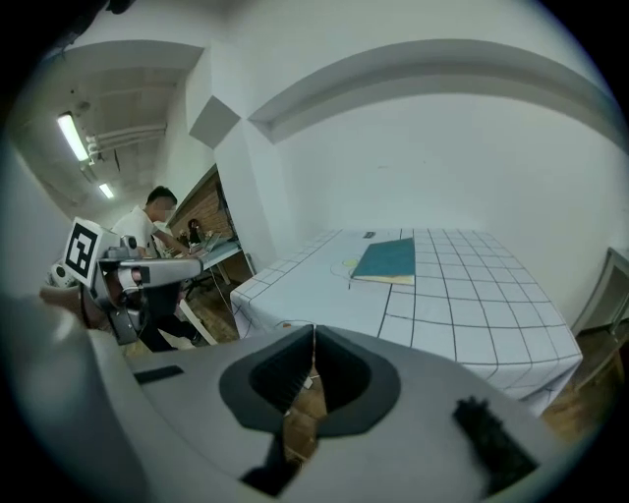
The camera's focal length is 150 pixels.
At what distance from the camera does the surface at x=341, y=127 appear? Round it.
22 inches
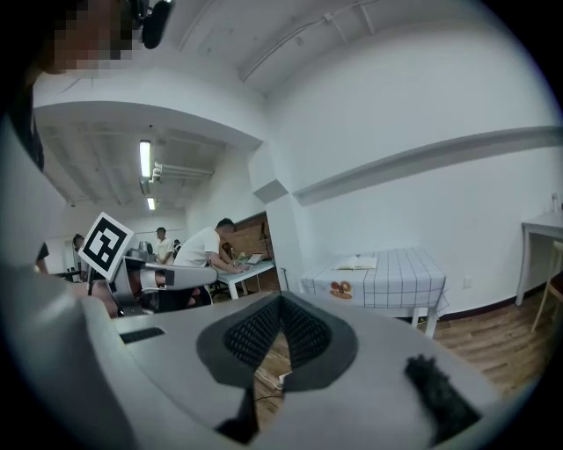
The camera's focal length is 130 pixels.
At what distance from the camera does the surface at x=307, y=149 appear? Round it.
47 inches
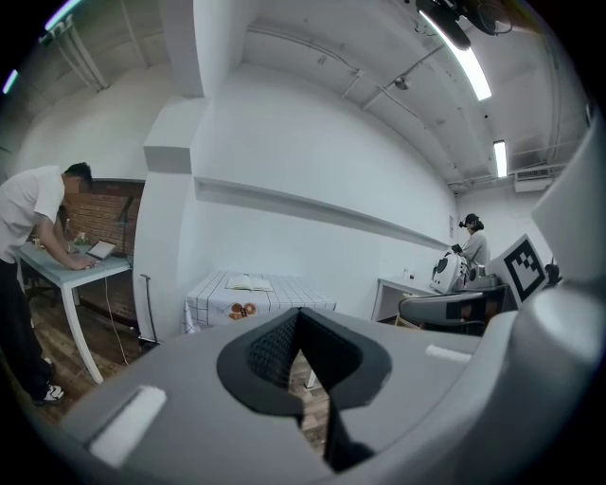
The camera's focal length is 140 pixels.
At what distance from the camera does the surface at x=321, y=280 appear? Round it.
57 inches
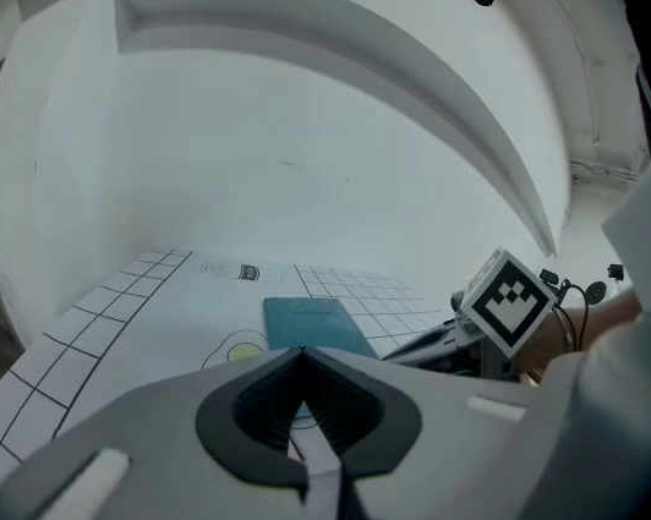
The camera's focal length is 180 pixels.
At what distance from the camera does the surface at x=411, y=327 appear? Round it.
15 inches
